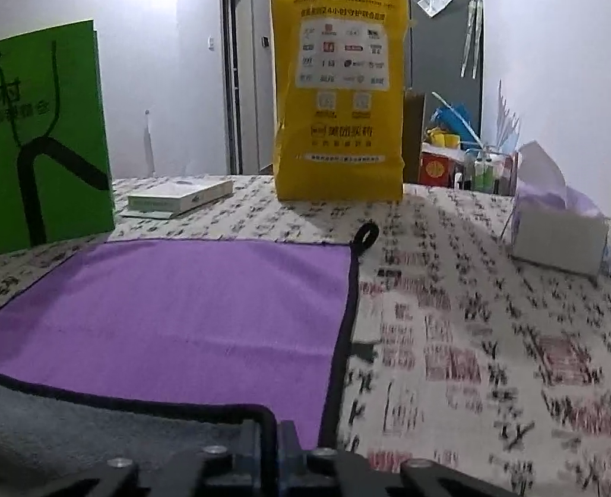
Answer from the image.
Operator: Along the viewing direction, how far away is the yellow bag at (340, 94)?
Robot: 0.55 m.
Operator: What's the depth of the spot at (431, 265) in this frame?
Robot: 0.40 m.
Operator: depth of the spot at (196, 494)
Robot: 0.07 m.
Operator: what is distance of the spot at (450, 4) to the camera
Robot: 2.68 m.
Operator: Say the depth of the spot at (571, 426).
Robot: 0.19 m.
Operator: The spot at (464, 173) and the spot at (193, 135): which of them is farther from the lens?
Robot: The spot at (193, 135).
